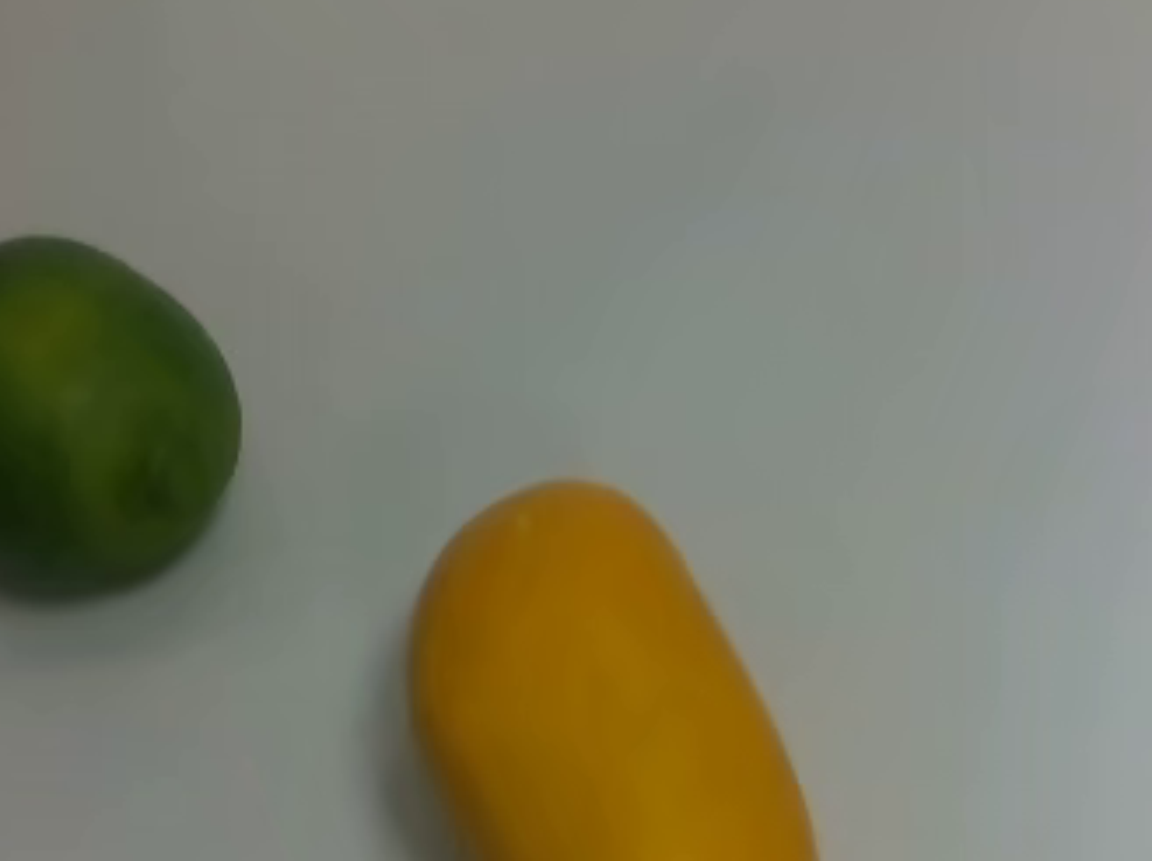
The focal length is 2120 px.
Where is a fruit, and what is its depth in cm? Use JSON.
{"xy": [597, 733], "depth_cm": 29.0}
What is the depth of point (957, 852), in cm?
33.5
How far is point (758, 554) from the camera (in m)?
0.36
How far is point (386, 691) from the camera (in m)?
0.35
